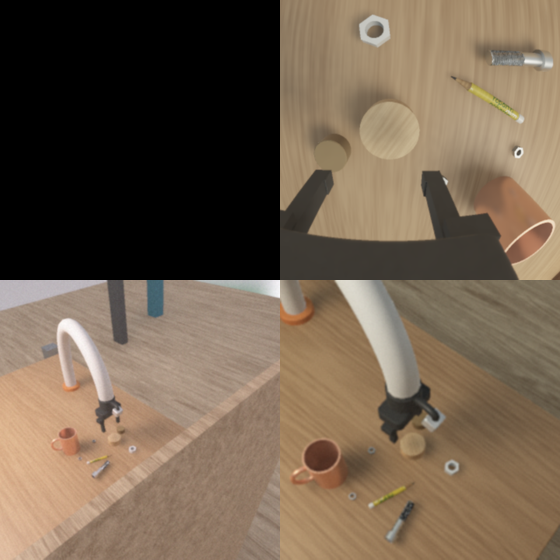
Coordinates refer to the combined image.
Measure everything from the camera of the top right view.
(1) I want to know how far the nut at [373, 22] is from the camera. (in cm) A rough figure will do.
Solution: About 14 centimeters
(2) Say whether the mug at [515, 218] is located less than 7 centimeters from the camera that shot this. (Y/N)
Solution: N
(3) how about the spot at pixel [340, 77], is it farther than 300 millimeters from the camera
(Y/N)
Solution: N
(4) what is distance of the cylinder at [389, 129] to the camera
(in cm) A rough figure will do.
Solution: About 15 centimeters
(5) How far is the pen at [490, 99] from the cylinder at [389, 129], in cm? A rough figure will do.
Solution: About 10 centimeters
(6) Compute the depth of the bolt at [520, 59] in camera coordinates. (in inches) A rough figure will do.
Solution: About 6 inches
